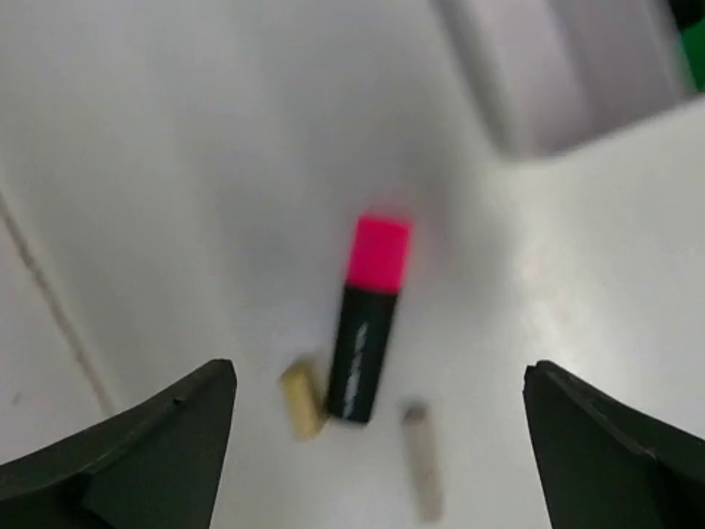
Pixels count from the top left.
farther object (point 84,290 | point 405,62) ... point 84,290
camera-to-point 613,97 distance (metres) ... 0.25
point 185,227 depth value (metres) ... 0.30
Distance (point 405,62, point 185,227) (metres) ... 0.14
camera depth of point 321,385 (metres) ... 0.30
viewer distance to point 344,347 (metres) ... 0.28
